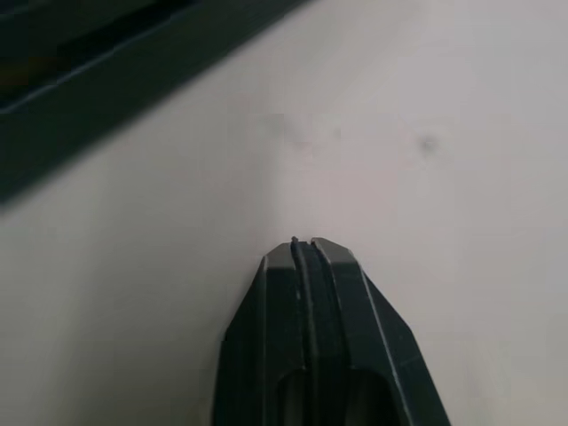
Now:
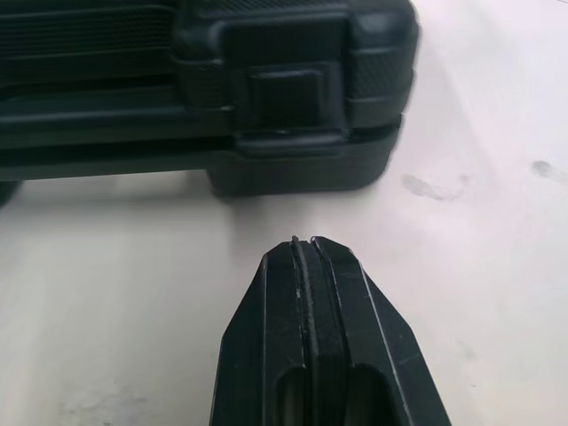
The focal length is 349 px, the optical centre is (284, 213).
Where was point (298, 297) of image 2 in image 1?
on the gripper
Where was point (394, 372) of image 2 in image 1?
on the gripper
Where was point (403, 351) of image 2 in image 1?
on the gripper
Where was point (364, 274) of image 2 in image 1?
on the gripper
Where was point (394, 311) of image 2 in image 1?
on the gripper
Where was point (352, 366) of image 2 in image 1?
on the gripper
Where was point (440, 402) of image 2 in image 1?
on the gripper
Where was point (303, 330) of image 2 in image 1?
on the gripper
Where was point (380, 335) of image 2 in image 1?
on the gripper
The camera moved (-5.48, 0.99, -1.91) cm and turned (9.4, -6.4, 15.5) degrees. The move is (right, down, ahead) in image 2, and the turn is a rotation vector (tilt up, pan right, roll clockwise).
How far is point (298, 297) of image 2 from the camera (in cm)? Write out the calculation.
In image 1: it moves with the camera, so can't triangulate
Depth ≈ 6.6 cm
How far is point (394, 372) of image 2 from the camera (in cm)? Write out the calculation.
In image 1: it moves with the camera, so can't triangulate
Depth ≈ 5.5 cm
